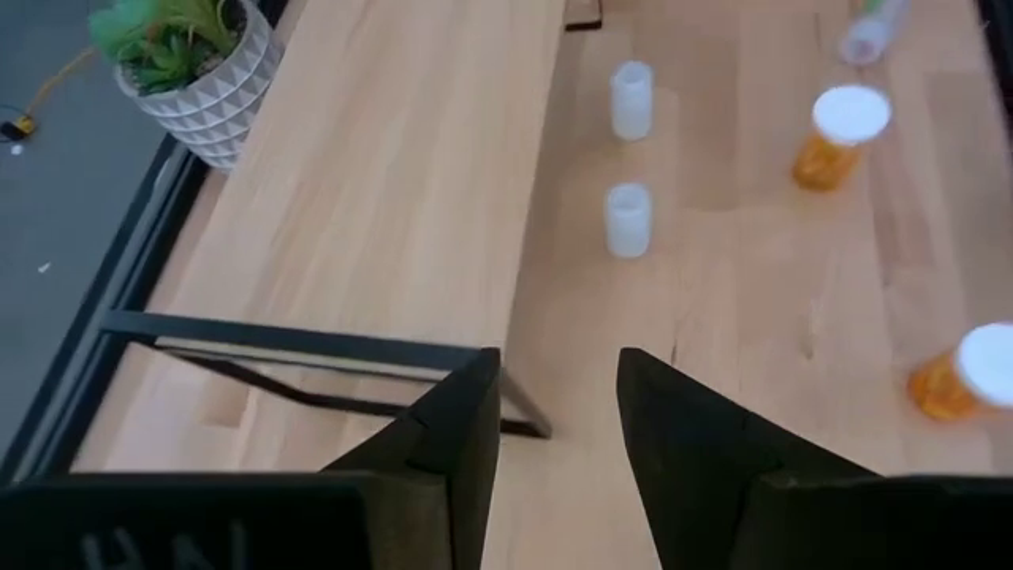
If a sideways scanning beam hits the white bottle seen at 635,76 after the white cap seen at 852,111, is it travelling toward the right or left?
Left

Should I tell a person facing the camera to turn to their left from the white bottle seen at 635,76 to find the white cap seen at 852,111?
Yes

